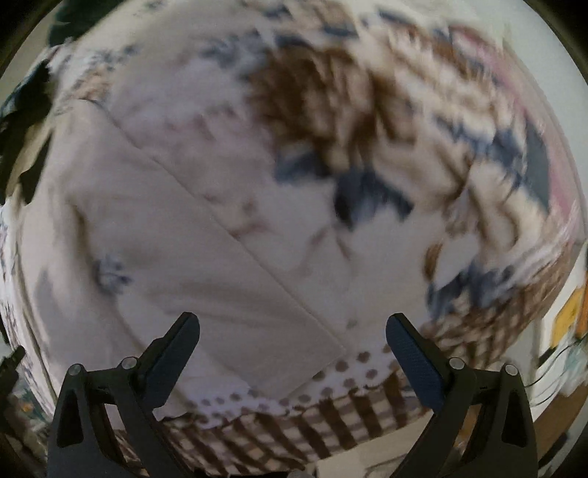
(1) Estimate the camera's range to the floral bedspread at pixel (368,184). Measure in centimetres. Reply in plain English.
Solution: Around 16.9 cm.
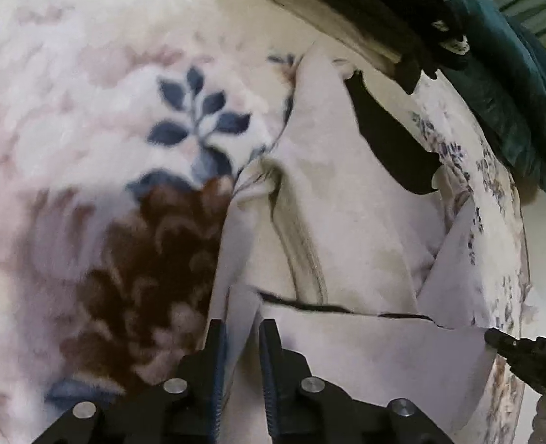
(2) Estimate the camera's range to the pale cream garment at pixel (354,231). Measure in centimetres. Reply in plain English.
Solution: Around 20.0 cm.
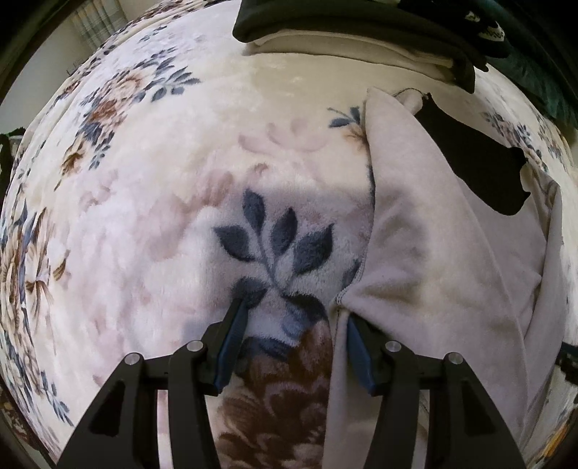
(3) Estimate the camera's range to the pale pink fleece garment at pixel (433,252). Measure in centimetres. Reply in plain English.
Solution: Around 10.2 cm.
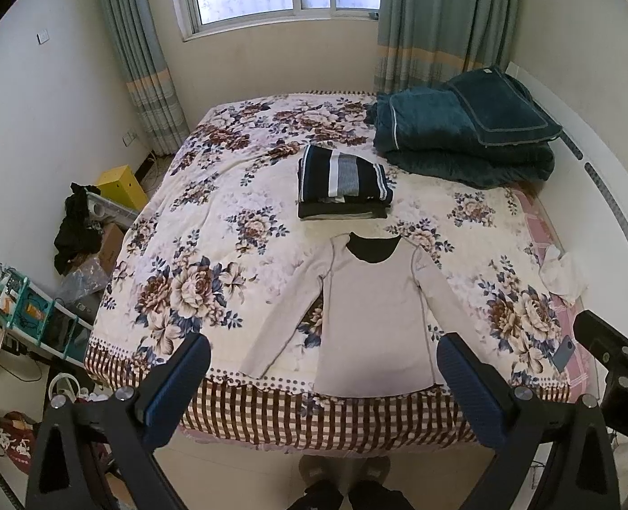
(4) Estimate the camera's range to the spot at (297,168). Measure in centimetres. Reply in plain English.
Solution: Around 109.4 cm.
